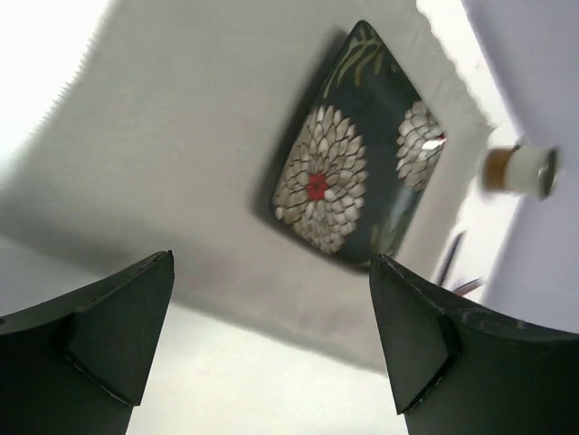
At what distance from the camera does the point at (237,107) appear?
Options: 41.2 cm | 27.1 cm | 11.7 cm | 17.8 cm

27.1 cm

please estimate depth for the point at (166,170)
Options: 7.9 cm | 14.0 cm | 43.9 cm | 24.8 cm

24.8 cm

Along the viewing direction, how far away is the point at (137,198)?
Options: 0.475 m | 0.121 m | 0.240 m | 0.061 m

0.240 m

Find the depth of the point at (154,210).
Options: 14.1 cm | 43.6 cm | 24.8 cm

24.8 cm

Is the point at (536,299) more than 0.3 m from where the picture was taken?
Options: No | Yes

Yes

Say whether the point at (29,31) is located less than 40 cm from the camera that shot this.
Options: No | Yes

Yes

